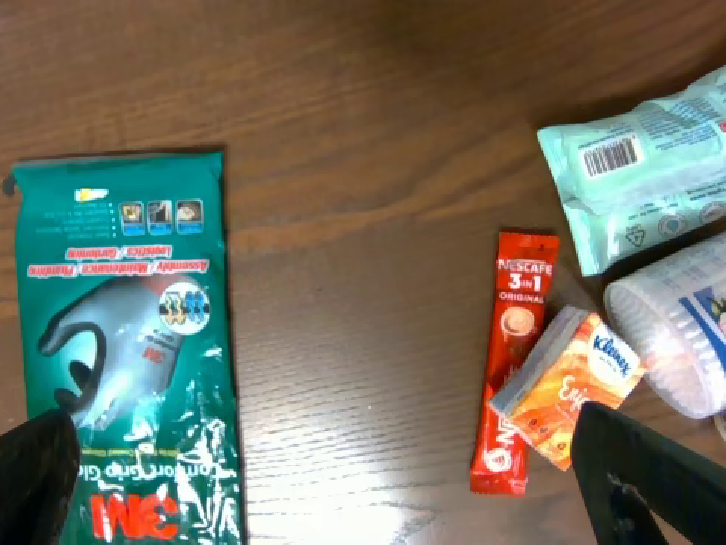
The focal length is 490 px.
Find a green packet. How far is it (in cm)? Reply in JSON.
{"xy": [661, 167], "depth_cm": 25.3}
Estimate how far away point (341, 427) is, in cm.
30.7
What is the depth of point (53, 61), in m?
0.312
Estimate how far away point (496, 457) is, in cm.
29.2
